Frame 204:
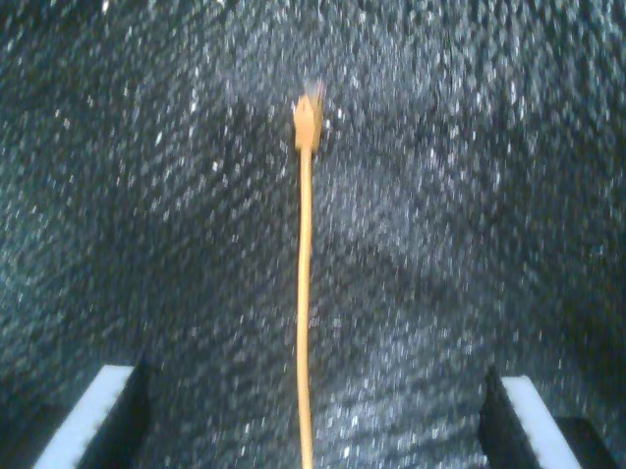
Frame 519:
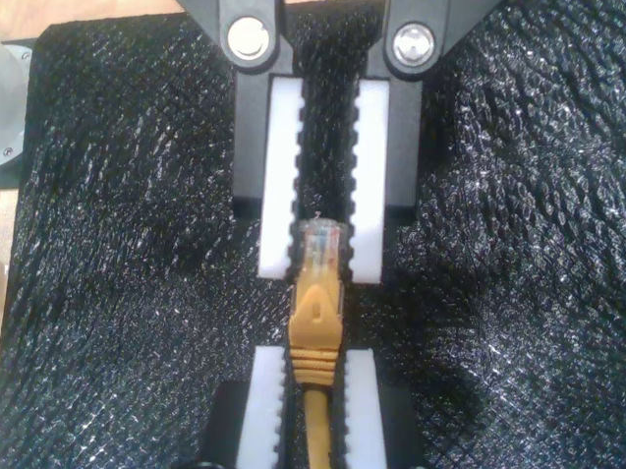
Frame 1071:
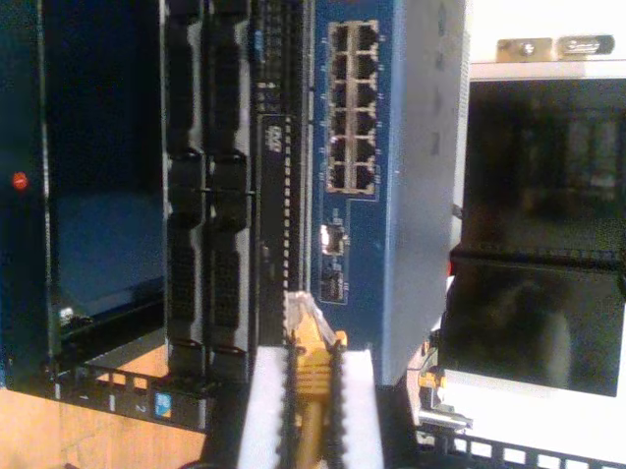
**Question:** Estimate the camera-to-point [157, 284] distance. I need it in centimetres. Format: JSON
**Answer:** {"estimate_cm": 54.3}

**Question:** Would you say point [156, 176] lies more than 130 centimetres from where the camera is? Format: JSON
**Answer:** {"estimate": false}

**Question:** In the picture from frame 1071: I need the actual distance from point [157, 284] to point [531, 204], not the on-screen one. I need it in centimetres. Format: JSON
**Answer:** {"estimate_cm": 192.4}

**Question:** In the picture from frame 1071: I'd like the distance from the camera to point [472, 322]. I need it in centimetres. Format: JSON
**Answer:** {"estimate_cm": 275.1}

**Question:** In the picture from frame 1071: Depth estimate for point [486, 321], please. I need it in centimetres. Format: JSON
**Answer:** {"estimate_cm": 272.4}

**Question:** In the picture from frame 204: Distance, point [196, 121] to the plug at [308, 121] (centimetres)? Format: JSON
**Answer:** {"estimate_cm": 6.3}

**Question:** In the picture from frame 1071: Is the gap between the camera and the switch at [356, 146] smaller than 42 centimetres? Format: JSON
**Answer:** {"estimate": true}

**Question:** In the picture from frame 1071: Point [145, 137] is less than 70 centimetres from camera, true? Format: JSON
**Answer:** {"estimate": true}

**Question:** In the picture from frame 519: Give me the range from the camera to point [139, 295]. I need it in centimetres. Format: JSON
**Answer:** {"estimate_cm": 39.4}

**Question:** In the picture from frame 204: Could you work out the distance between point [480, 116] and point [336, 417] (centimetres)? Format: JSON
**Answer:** {"estimate_cm": 18.9}

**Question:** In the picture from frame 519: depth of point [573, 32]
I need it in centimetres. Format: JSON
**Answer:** {"estimate_cm": 38.9}

